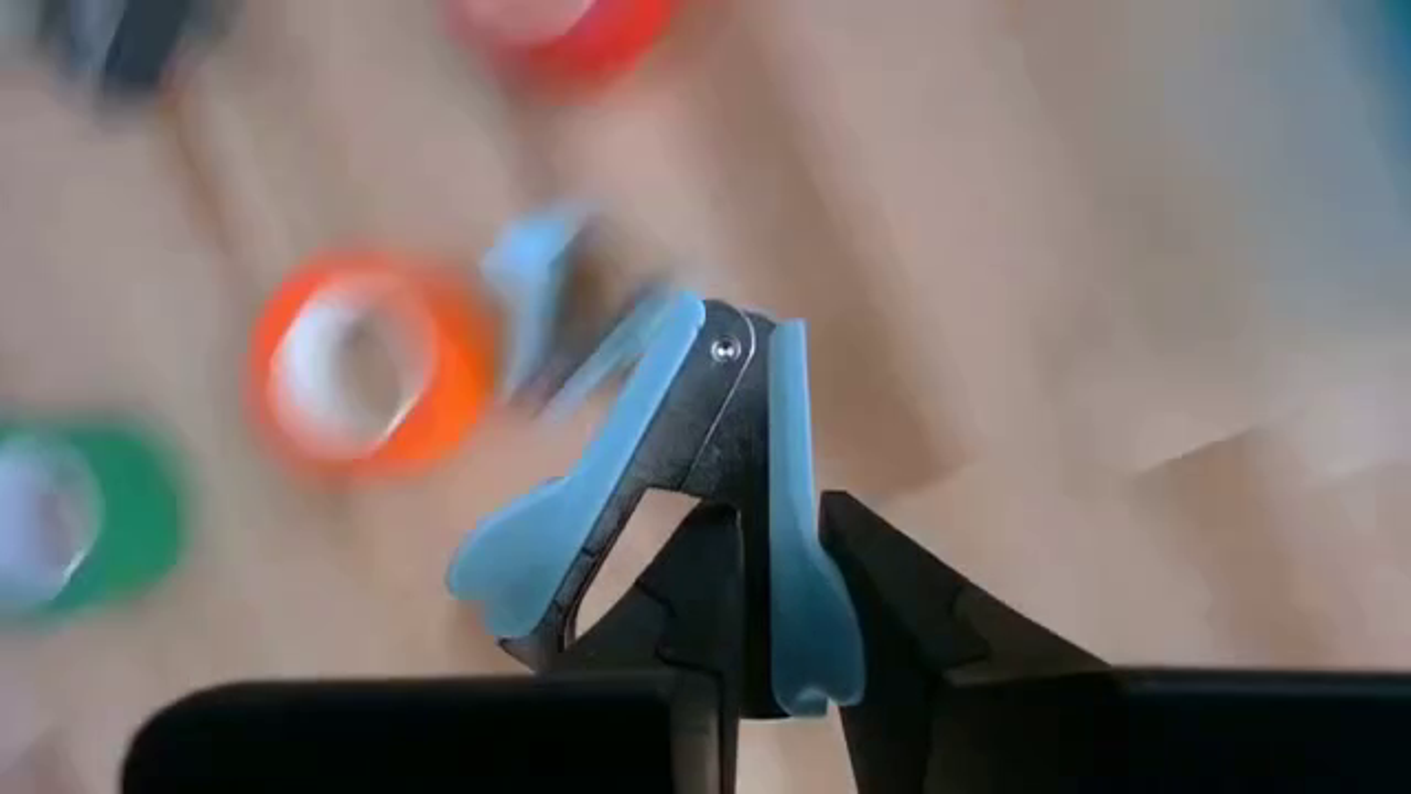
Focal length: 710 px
the orange tape at x=356, y=287 breadth (m) = 0.067
